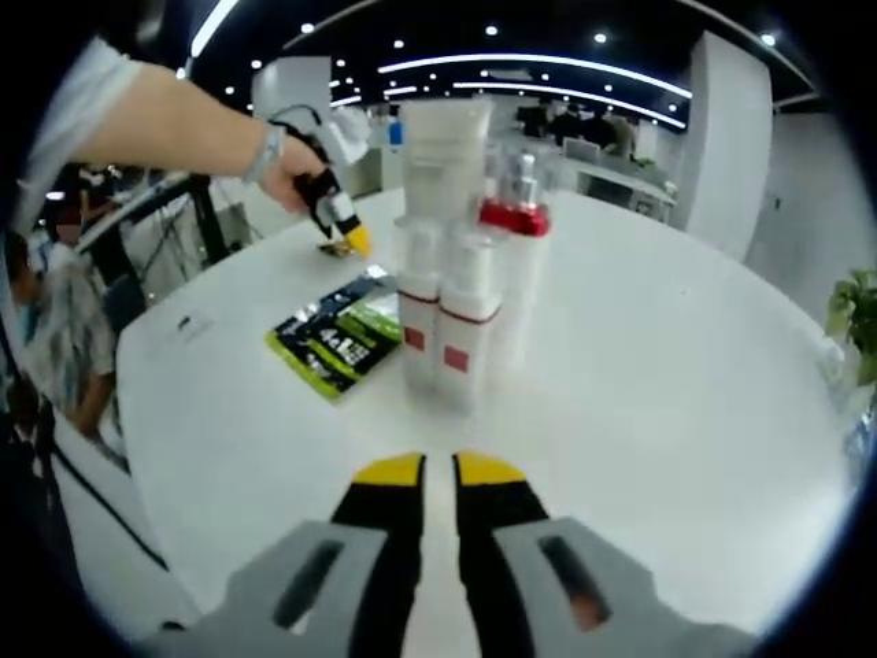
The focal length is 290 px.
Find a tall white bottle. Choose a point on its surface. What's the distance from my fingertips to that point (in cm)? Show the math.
Where the fingertips would meet: at (462, 446), depth: about 12.8 cm
Tall white bottle: at (470, 298), depth: about 13.6 cm
Forward = object depth - fingertip depth = 13.6 - 12.8 = 0.8 cm
Right of the fingertips: about 0.4 cm
Down from the fingertips: about -7.0 cm
Straight-line distance = sqrt(forward^2 + right^2 + down^2) = sqrt(0.8^2 + 0.4^2 + (-7.0)^2) = 7.1 cm
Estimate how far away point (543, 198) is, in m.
0.134
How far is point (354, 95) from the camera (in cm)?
374.6
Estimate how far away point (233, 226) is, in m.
1.460
